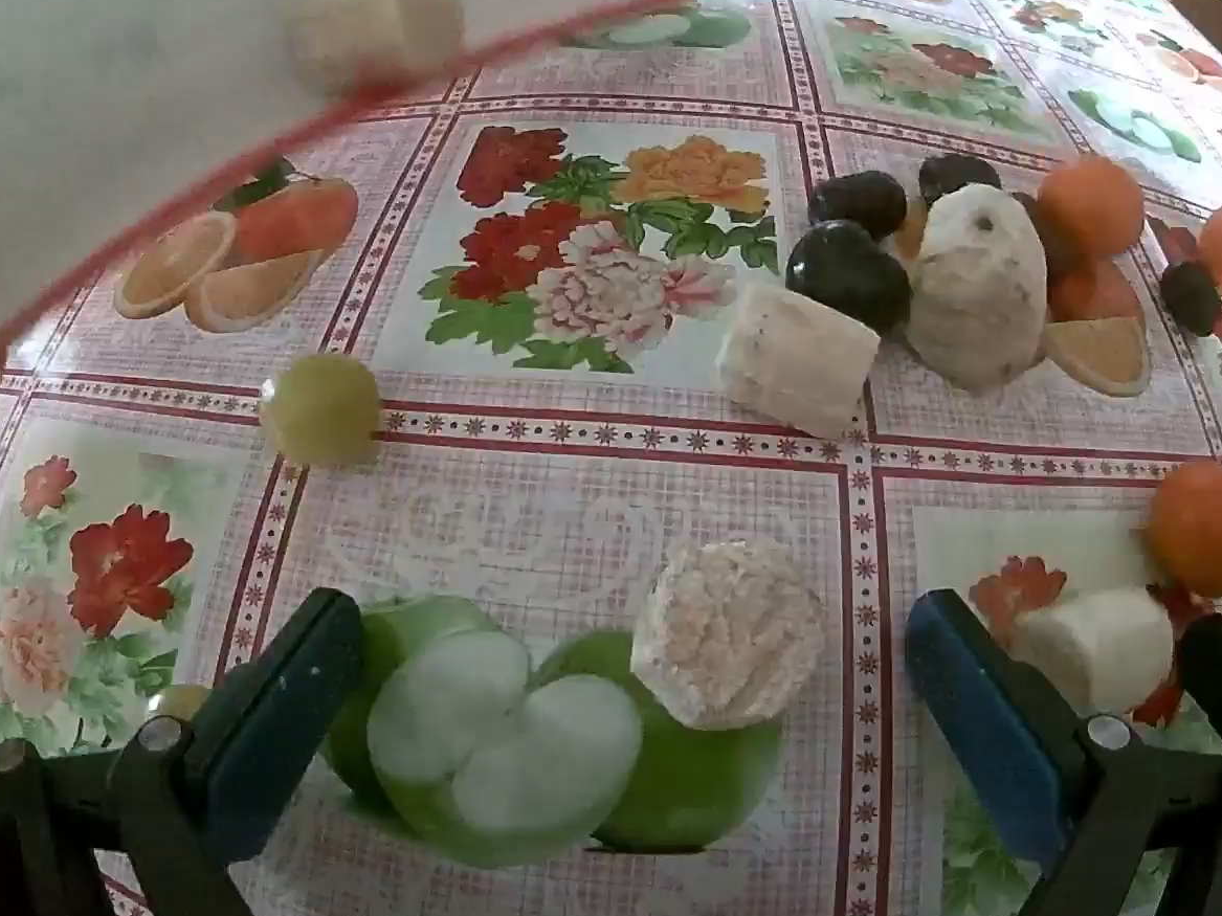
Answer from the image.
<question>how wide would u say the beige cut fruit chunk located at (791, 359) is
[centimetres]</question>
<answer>2.7</answer>
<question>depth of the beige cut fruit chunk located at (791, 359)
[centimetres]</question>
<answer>11.5</answer>
